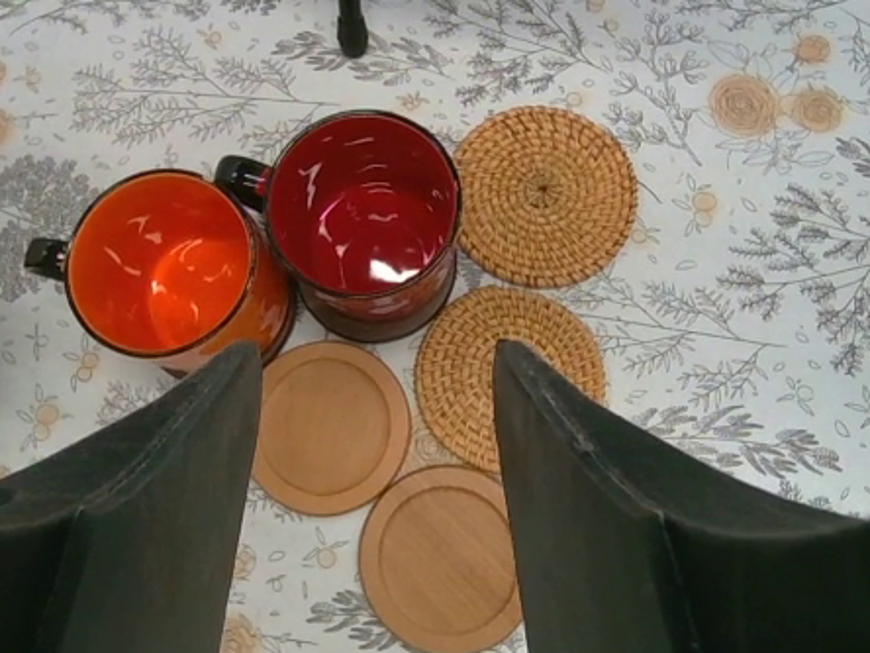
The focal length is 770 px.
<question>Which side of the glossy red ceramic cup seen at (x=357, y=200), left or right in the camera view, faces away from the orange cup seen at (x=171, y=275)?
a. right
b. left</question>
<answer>a.</answer>
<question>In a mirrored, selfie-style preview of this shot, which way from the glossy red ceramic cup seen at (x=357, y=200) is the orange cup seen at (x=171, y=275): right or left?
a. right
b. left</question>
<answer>a.</answer>
